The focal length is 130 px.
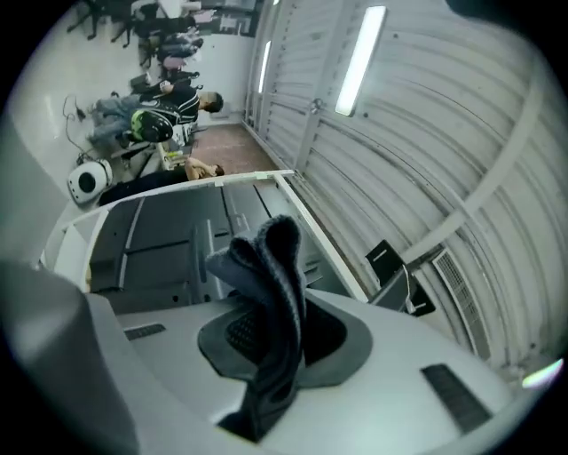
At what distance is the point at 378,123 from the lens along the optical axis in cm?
105.2

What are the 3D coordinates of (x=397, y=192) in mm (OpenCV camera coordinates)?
(1117, -321, 1121)

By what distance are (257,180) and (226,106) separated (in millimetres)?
4713

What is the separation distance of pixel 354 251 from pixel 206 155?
312.4 cm

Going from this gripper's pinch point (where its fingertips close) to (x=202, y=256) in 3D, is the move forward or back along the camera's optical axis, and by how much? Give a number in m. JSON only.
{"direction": "forward", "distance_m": 0.114}

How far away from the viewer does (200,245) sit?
0.763 ft

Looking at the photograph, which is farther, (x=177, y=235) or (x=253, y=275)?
(x=177, y=235)

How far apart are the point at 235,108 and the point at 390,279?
558.6cm

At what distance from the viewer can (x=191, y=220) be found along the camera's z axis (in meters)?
0.36

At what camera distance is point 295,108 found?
7.055ft

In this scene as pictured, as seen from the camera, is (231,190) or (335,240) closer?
(231,190)

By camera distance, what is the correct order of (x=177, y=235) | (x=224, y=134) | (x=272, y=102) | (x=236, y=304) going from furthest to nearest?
(x=224, y=134) > (x=272, y=102) > (x=177, y=235) > (x=236, y=304)

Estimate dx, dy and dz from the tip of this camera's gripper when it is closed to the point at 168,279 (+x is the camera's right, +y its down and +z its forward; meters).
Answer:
(-0.264, 0.074, 0.127)

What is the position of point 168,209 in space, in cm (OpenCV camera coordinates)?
(-40.5, -5.0, 36.8)

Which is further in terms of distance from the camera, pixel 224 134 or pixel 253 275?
pixel 224 134

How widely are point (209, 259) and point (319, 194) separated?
2.26m

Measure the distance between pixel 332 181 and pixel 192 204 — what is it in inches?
73.86

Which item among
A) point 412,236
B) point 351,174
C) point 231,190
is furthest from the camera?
point 351,174

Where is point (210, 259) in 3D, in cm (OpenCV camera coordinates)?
(-5.4, 2.5, 8.6)

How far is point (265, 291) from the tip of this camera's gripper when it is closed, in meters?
0.04

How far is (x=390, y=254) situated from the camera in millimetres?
337

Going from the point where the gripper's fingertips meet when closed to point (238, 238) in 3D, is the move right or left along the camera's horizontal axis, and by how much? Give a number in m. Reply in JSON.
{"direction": "left", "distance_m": 0.023}

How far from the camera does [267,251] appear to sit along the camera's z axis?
7.2 centimetres

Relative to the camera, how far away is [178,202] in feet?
1.32

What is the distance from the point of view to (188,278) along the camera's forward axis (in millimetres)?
253

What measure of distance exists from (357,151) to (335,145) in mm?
393

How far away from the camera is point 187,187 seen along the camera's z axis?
0.71 m
